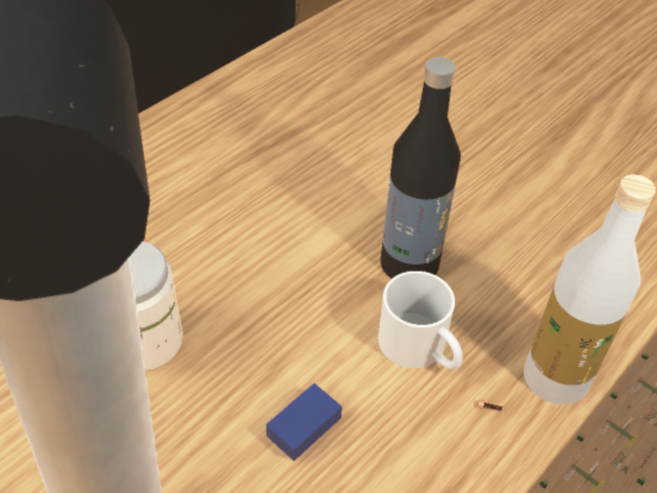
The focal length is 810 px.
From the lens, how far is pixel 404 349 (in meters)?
0.91

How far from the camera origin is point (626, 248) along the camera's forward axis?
744 millimetres

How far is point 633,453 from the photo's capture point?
188.8 cm

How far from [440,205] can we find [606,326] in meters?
0.23

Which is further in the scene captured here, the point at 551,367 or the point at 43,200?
the point at 551,367

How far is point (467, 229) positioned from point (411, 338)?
0.25m

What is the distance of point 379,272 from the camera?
1027mm

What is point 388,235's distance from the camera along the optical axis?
976mm

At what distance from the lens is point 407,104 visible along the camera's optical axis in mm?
1257

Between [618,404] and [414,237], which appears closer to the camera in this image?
[414,237]

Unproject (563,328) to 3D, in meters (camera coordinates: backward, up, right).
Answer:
(-0.818, -0.083, 0.238)

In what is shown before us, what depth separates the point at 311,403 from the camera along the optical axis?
2.849ft

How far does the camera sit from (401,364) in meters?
0.93

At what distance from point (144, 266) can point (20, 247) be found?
610mm

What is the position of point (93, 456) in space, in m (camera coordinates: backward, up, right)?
(-0.369, -0.095, -0.106)

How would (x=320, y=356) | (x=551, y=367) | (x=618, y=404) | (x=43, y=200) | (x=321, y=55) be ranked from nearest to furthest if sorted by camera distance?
(x=43, y=200) → (x=551, y=367) → (x=320, y=356) → (x=321, y=55) → (x=618, y=404)

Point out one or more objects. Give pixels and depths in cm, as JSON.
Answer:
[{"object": "mug", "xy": [418, 307], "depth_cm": 97.0}, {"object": "block", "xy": [304, 422], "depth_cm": 85.3}, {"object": "bottle", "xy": [589, 300], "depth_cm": 77.2}]

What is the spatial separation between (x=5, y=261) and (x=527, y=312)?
0.82 meters
